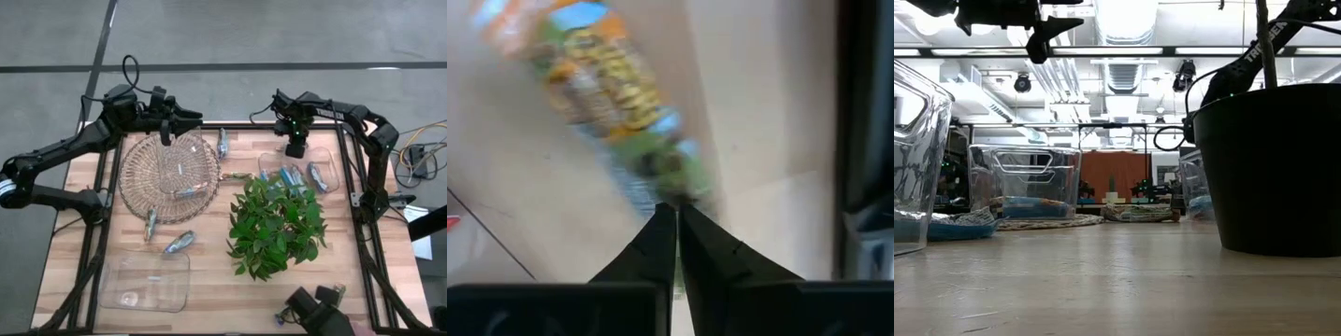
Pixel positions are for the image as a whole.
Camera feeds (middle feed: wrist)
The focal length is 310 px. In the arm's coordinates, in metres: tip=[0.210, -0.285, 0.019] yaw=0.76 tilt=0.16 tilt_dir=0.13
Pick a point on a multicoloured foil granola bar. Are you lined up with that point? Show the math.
Multicoloured foil granola bar: pixel (601, 83)
Spot straight below the gripper: (670, 184)
Gap right in the image: about -0.025 m
Gap up in the image: about 0.047 m
Image right, in the arm's axes = (cos(yaw), sin(yaw)) = (cos(0.76), sin(0.76)) = (0.725, 0.689)
Image up, in the arm's axes = (-sin(yaw), cos(yaw)) = (-0.689, 0.725)
Move = gap right * image right + gap up * image up = -0.025 * (0.725, 0.689) + 0.047 * (-0.689, 0.725) = (-0.051, 0.017) m
Goal = tip + move = (0.210, -0.285) + (-0.051, 0.017) = (0.159, -0.268) m
Distance to move = sqrt((-0.051)^2 + 0.017^2) = 0.054 m
Lined up (within 0.02 m)? 0.054 >= 0.02, so no
